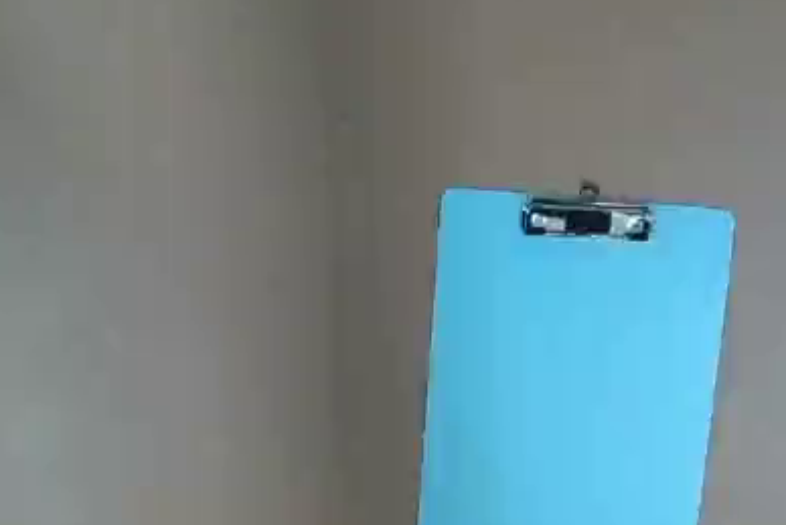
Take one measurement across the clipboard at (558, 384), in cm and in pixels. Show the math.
Real span ≈ 22.1 cm
Edge pixels: (431, 375), (714, 396)
Apparent span = √((714 - 431)² + (396 - 375)²) = 284 px
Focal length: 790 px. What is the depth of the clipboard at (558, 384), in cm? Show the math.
Depth = focal length × real span / apparent span = 790 × 22.1 / 284 = 61.5 cm
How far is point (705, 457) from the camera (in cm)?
61.6
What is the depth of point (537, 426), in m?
0.615
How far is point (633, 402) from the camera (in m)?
0.612
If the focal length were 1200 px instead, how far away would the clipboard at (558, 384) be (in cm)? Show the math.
Depth = focal length × real span / apparent span = 1200 × 22.1 / 284 = 93.4 cm
